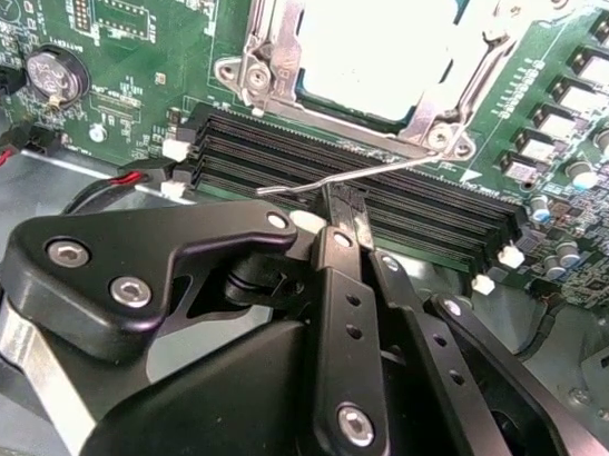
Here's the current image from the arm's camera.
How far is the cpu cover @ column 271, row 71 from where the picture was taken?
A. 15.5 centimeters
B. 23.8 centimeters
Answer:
A.
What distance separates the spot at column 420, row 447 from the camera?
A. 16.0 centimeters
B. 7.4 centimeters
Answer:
B.
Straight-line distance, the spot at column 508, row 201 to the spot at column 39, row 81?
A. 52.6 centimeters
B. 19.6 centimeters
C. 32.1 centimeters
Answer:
B.
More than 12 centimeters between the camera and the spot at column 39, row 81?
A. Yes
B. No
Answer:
A.
